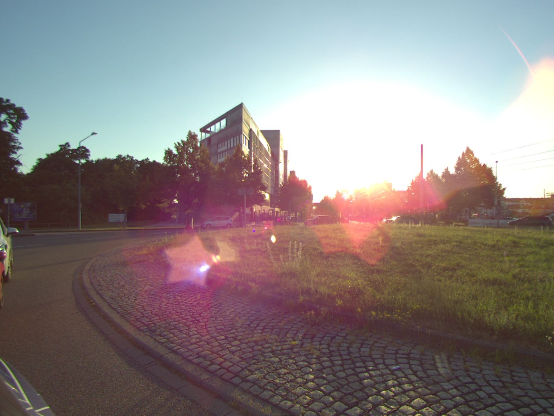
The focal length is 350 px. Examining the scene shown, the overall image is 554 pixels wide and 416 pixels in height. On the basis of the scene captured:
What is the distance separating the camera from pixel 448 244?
11.6 meters

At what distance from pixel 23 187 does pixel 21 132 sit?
9.87 meters

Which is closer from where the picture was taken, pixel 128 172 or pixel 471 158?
pixel 128 172

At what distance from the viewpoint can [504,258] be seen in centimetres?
826

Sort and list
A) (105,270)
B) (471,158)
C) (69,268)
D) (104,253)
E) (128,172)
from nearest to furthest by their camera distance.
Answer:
1. (105,270)
2. (69,268)
3. (104,253)
4. (128,172)
5. (471,158)

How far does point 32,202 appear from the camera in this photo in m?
50.6

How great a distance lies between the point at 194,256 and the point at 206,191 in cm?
3856

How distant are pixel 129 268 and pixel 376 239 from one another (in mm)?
8807

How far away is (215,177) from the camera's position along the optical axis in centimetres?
5346

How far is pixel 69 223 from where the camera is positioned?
5200 centimetres

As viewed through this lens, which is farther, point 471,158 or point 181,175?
point 471,158

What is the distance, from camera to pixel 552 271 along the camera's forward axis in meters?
6.51

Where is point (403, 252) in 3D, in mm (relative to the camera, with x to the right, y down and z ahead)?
(3622, 1243, 9765)

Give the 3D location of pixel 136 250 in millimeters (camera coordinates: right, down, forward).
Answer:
(-5448, 1615, 13665)

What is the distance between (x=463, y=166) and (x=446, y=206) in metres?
14.0

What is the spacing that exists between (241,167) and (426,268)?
47282 mm

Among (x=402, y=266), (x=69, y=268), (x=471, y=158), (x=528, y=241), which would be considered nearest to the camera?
(x=402, y=266)

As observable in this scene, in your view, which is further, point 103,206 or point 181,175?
point 103,206

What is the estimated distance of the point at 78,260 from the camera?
1149 centimetres

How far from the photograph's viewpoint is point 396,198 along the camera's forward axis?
258ft

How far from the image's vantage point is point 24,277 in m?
8.40

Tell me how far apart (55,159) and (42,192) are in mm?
14432

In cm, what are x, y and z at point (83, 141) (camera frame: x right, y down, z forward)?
(-2118, -709, 3856)
